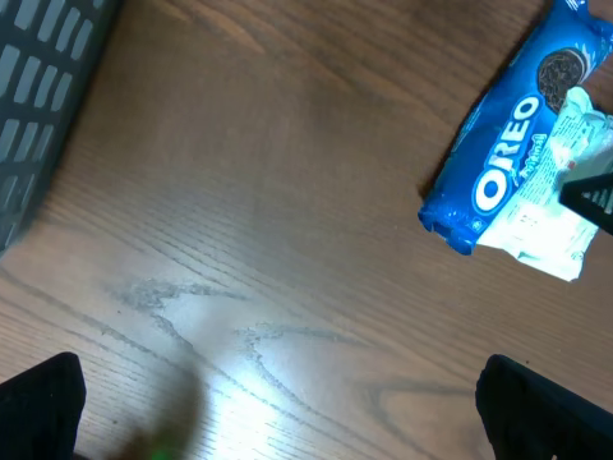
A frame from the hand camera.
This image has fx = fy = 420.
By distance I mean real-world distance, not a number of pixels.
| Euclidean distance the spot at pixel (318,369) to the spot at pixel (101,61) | 30 cm |
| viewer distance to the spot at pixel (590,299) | 36 cm |
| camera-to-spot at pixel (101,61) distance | 31 cm |
